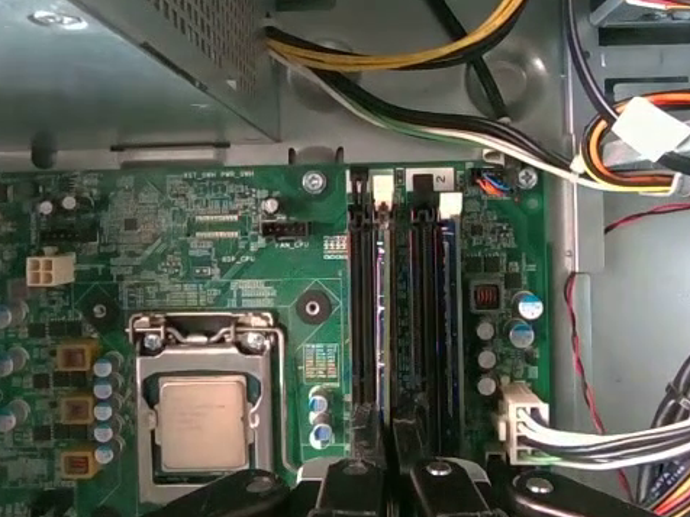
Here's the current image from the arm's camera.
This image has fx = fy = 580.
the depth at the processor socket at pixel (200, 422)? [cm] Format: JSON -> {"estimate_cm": 19.3}
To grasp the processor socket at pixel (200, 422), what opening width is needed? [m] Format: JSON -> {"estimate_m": 0.031}
